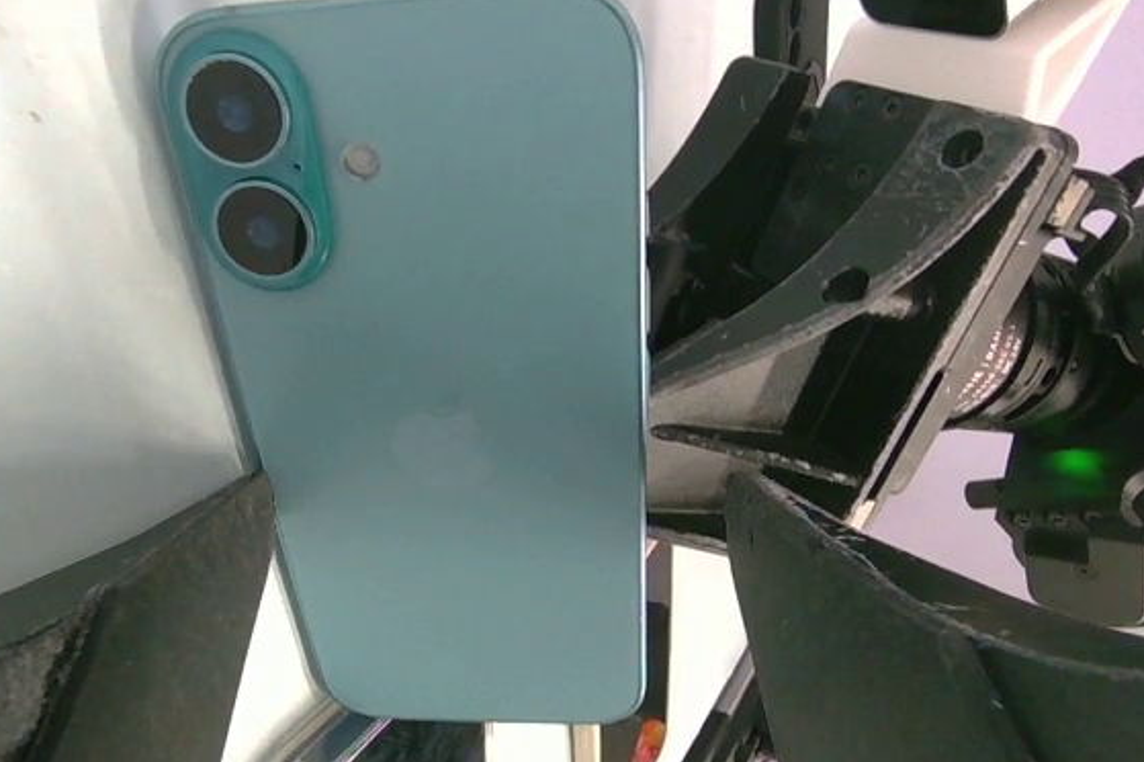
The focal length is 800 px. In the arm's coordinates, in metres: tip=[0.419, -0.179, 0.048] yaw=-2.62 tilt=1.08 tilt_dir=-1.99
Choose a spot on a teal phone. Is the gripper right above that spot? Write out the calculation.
Teal phone: at (408, 162)
Where the gripper would land: (340, 444)
Offset right in the picture ≈ -0.013 m (measured parallel to the ground, though from here the point appears right of the landing spot)
Offset up in the picture ≈ 0.059 m
Picture right, in the arm's axes = (cos(yaw), sin(yaw)) = (cos(-2.62), sin(-2.62)) = (-0.867, -0.498)
Picture up, in the arm's axes = (-sin(yaw), cos(yaw)) = (0.498, -0.867)
Move = offset right * picture right + offset up * picture up = -0.013 * (-0.867, -0.498) + 0.059 * (0.498, -0.867) = (0.041, -0.045) m
New position = tip + move = (0.419, -0.179) + (0.041, -0.045) = (0.460, -0.224) m
Distance to move = sqrt(0.041^2 + (-0.045)^2) = 0.061 m
Lined up (within 0.02 m)? 0.061 >= 0.02, so no
